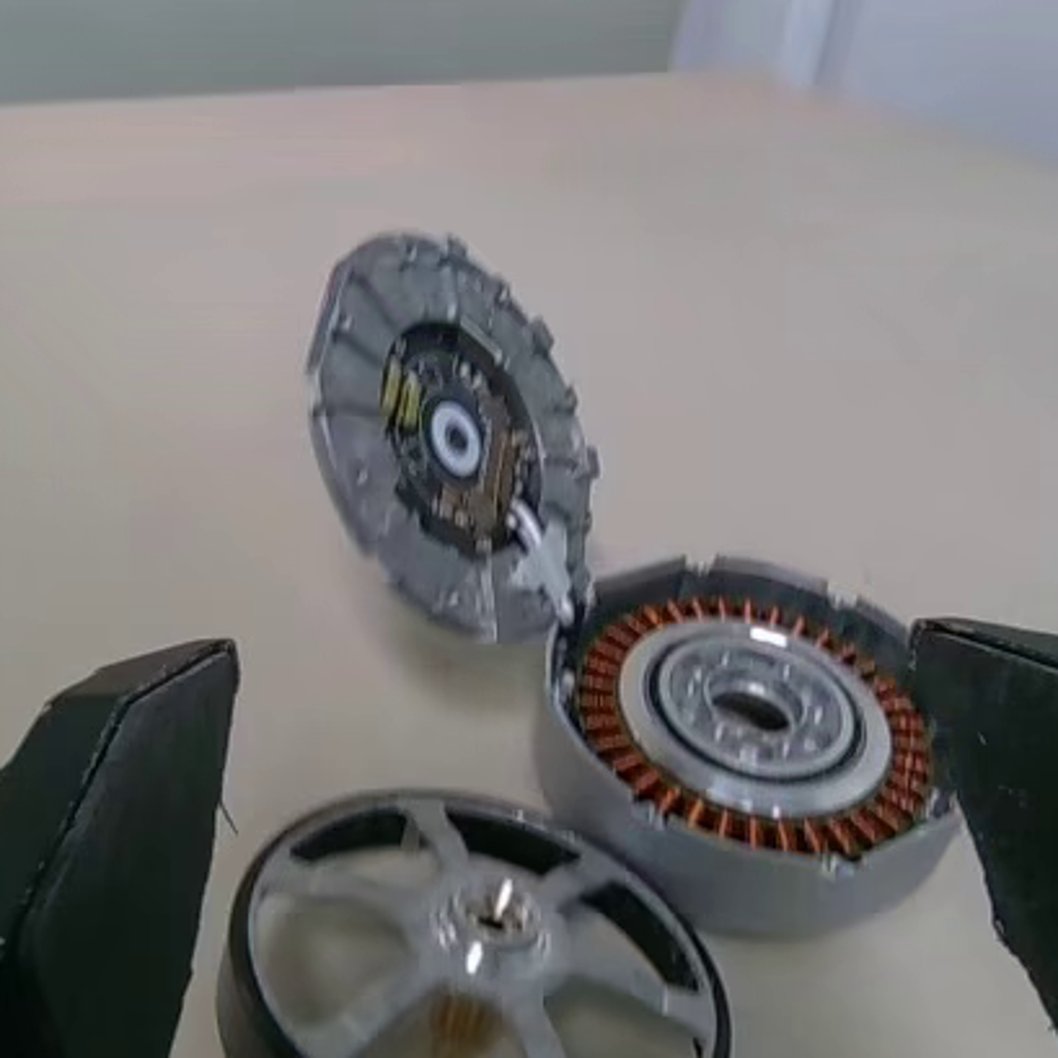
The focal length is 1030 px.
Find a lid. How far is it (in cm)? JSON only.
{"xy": [456, 461], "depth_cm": 21.4}
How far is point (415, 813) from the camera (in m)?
0.183
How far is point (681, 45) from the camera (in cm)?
108.8
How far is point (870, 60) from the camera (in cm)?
95.9
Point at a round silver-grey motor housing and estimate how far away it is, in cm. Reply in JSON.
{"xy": [733, 735], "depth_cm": 20.0}
